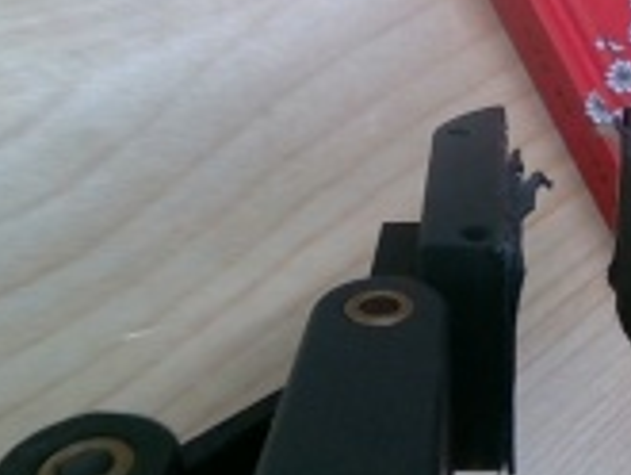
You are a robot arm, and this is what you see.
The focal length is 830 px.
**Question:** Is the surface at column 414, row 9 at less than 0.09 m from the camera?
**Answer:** nope

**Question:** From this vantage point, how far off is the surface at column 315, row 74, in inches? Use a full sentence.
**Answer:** The surface at column 315, row 74 has a depth from the camera of 5 in.

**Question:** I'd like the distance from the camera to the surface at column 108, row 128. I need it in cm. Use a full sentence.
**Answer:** The surface at column 108, row 128 appears at a camera distance of 13 cm.

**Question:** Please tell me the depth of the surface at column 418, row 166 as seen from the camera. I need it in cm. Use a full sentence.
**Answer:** The camera sees the surface at column 418, row 166 at a depth of 14 cm.

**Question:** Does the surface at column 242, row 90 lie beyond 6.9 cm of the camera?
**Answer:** yep

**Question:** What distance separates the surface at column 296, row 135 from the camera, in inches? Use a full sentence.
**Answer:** The surface at column 296, row 135 is at a depth of 5 in.

